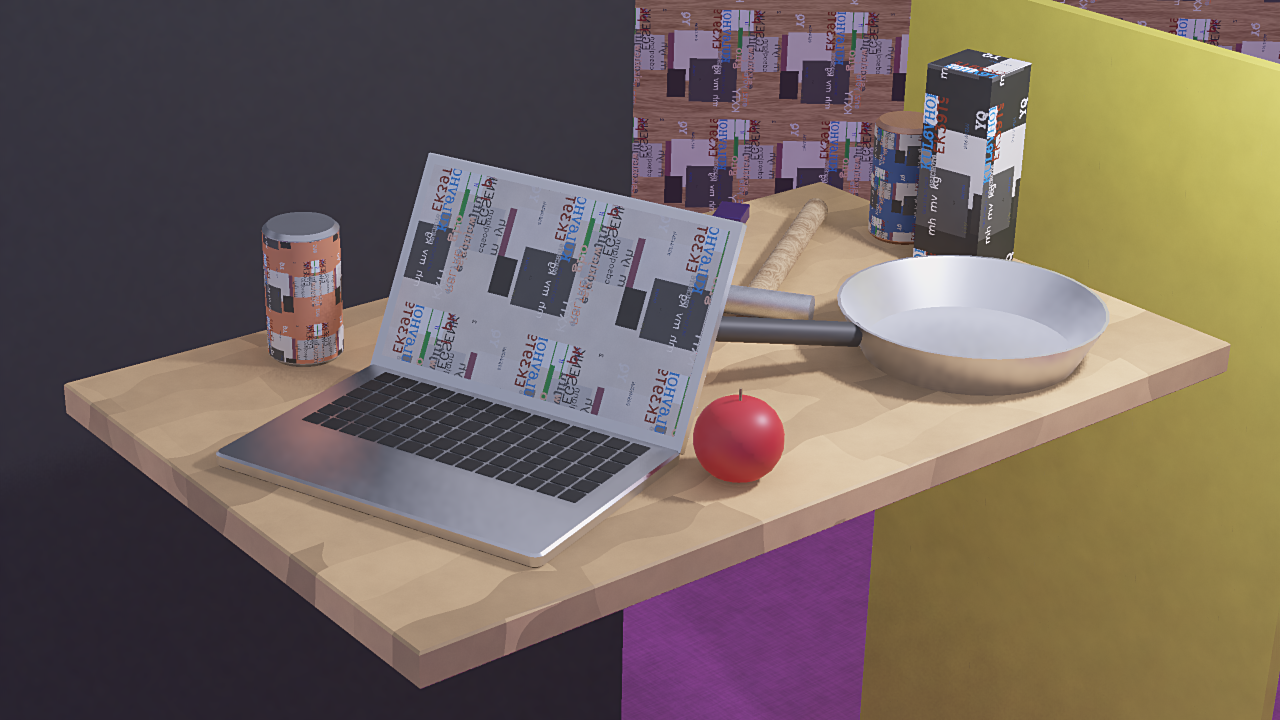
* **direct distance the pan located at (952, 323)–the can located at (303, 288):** 59 cm
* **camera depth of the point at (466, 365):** 183 cm
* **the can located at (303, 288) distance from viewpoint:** 186 cm
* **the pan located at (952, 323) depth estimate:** 200 cm
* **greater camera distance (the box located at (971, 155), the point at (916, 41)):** the point at (916, 41)
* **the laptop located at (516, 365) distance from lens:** 181 cm
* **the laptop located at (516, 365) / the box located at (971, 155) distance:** 52 cm
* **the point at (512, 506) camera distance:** 164 cm
